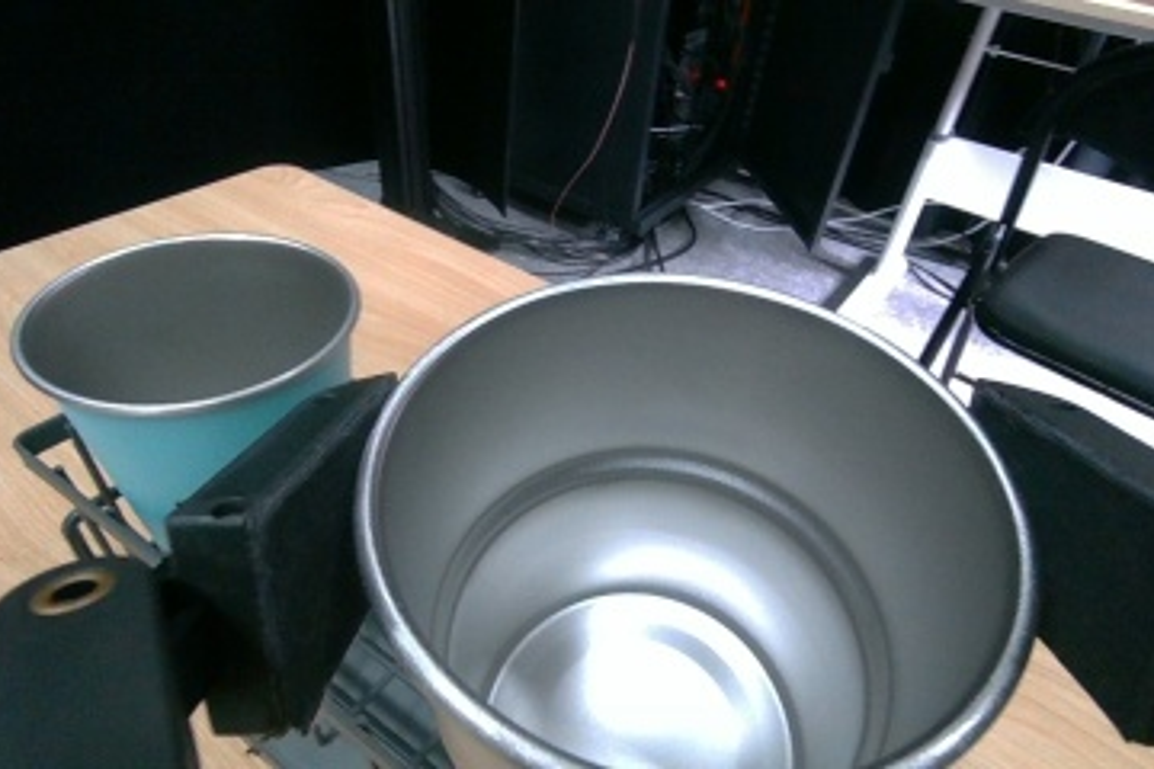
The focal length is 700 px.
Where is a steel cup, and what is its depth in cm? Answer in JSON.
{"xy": [700, 530], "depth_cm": 12.5}
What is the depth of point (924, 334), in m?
1.612
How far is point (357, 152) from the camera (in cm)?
174.6
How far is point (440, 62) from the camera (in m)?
1.445
